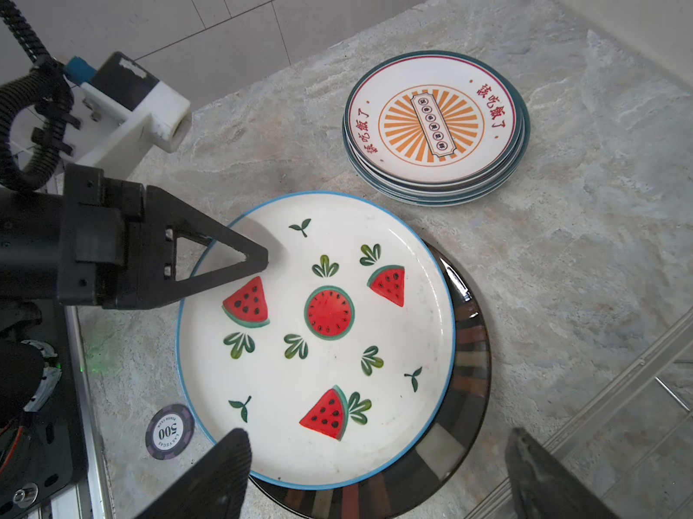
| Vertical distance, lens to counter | 26 cm. |
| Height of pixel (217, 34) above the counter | 3 cm. |
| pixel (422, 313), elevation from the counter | 3 cm. |
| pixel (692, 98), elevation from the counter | 0 cm. |
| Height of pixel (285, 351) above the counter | 3 cm. |
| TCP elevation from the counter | 16 cm. |
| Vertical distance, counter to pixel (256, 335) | 5 cm. |
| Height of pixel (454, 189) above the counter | 4 cm. |
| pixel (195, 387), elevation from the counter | 6 cm. |
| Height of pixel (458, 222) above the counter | 0 cm. |
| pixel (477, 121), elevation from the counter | 3 cm. |
